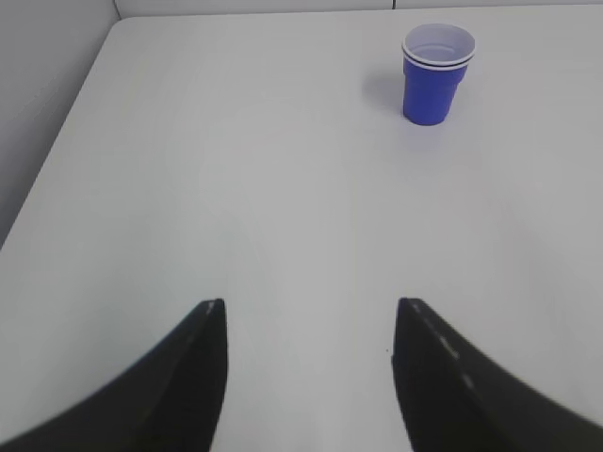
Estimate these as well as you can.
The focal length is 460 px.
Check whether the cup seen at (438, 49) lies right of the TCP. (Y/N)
Y.
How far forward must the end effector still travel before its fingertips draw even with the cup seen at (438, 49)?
~42.4 centimetres.
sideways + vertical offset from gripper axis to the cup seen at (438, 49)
Right: 14.0 centimetres and up: 5.5 centimetres.
